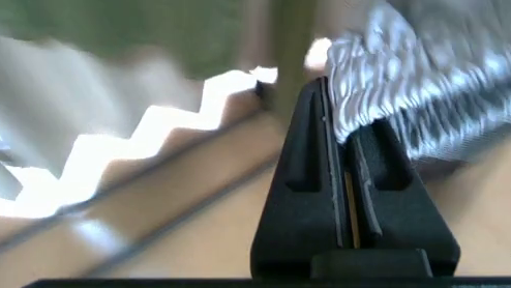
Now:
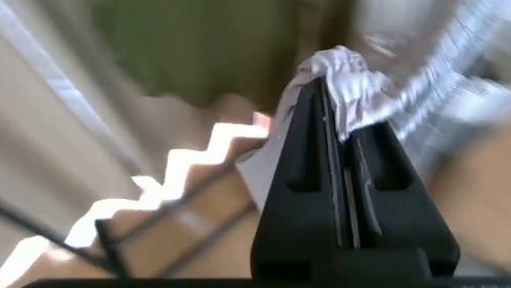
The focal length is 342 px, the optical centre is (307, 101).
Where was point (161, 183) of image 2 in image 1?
[58, 179]
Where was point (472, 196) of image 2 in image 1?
[473, 218]
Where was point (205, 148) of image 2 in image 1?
[129, 135]
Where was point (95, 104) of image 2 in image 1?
out of view
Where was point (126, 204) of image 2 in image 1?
[5, 207]
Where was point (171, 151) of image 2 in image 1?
[79, 137]
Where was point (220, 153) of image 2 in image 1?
[152, 145]
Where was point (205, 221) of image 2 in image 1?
[116, 232]
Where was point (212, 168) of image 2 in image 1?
[138, 164]
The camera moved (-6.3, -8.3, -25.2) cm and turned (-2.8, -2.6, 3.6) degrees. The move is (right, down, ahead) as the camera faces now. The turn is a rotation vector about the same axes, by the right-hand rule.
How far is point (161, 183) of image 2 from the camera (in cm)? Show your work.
Same point in image 1: (58, 179)
Lens distortion: small
Without the rotation = (58, 179) rotated by (2.8, 2.6, -3.6) degrees = (88, 174)
Disparity in x = 88 − 161 = -73 px
Pixels from centre = 88 − 307 = -219 px
Depth = (focal length × move right − pixels from centre × move ahead) ÷ disparity = (342 × (-6.3) − (-219) × (-25.2)) ÷ (-73) = (-2154.6 − 5518.8) ÷ (-73) = -7673.4 ÷ (-73) = 105.1 cm
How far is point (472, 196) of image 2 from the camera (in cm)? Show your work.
Same point in image 1: (473, 218)
Lens distortion: small
Without the rotation = (473, 218) rotated by (2.8, 2.6, -3.6) degrees = (497, 191)
Disparity in x = 497 − 472 = 25 px
Pixels from centre = 497 − 307 = 190 px
Depth = (focal length × move right − pixels from centre × move ahead) ÷ disparity = (342 × (-6.3) − 190 × (-25.2)) ÷ 25 = (-2154.6 − (-4788)) ÷ 25 = 2633.4 ÷ 25 = 105.3 cm
